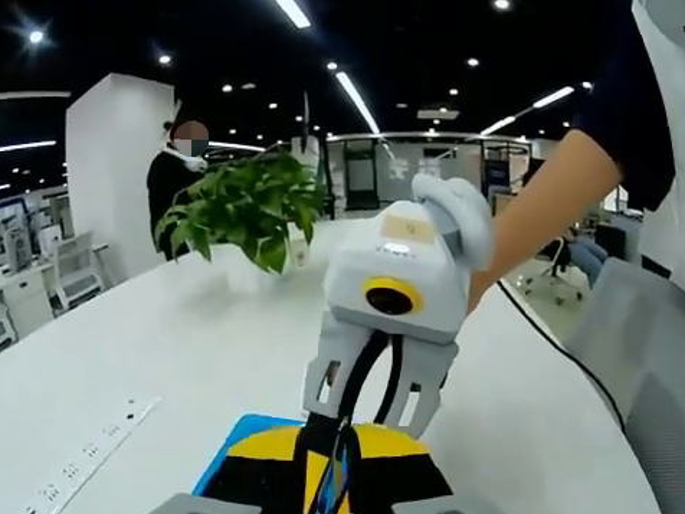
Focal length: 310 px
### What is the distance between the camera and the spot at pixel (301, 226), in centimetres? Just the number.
68

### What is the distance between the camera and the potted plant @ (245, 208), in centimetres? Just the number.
59

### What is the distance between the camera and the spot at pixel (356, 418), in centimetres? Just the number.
29

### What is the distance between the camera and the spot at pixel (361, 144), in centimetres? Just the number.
540

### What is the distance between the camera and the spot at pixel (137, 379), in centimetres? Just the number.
35

